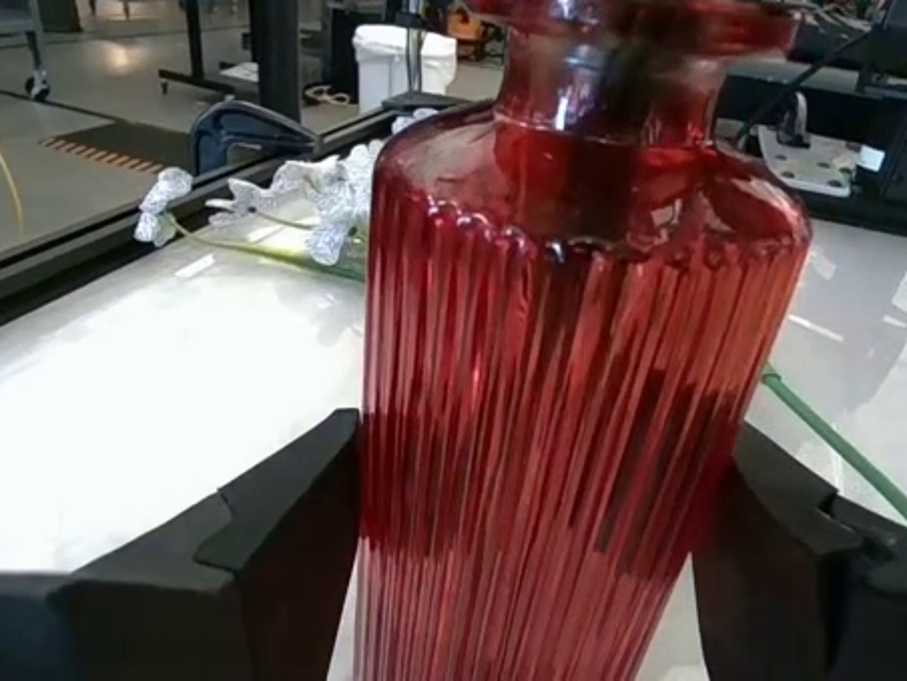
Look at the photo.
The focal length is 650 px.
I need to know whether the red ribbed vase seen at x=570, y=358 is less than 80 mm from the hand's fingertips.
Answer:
yes
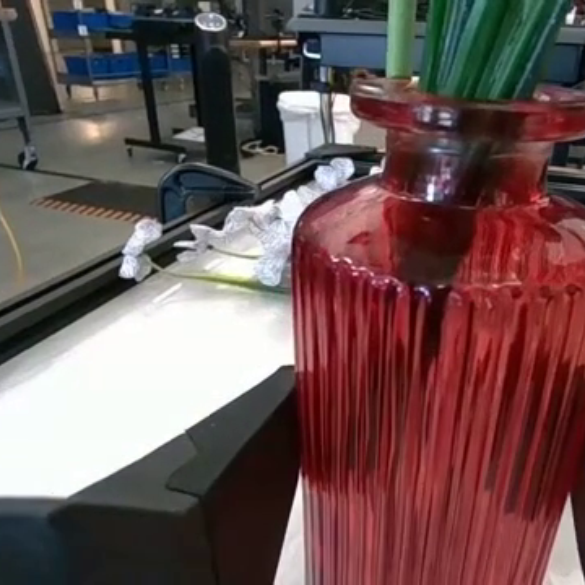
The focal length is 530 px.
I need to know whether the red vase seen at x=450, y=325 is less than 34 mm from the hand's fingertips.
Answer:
no
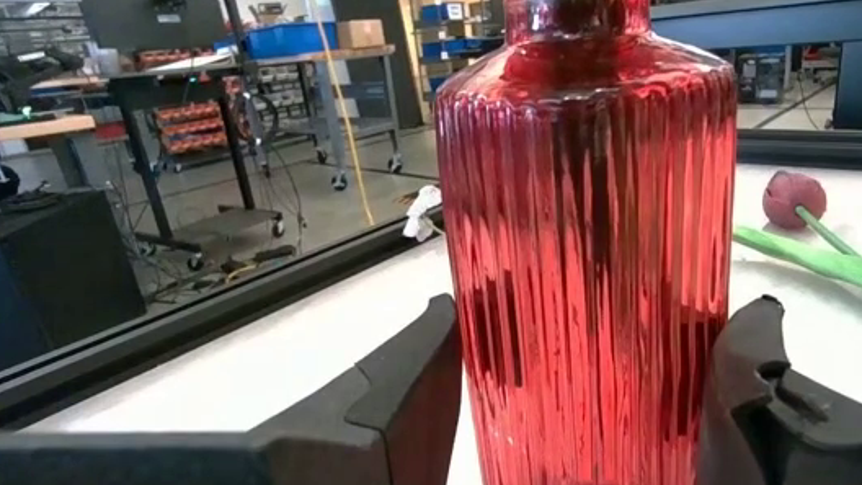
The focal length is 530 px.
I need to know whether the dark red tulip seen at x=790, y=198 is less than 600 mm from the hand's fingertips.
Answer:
yes
